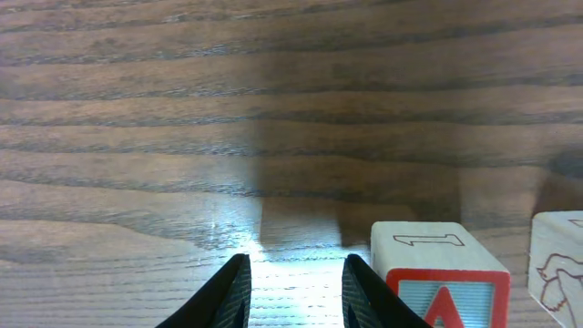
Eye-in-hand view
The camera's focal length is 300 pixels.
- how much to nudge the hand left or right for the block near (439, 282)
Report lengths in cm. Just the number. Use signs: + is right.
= +3.8
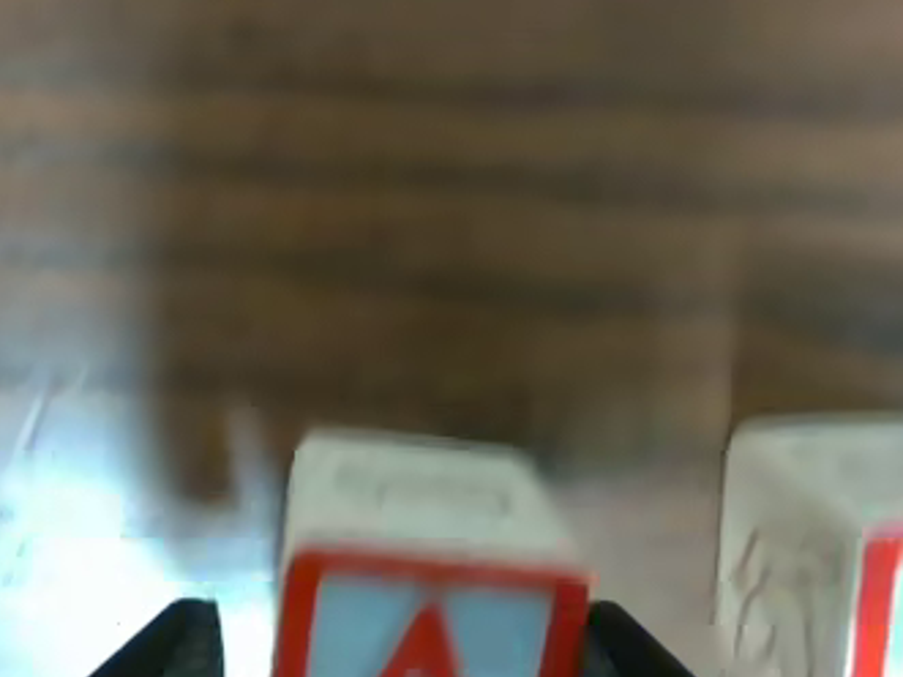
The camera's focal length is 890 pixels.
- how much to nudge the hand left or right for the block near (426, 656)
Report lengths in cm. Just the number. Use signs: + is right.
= +0.5
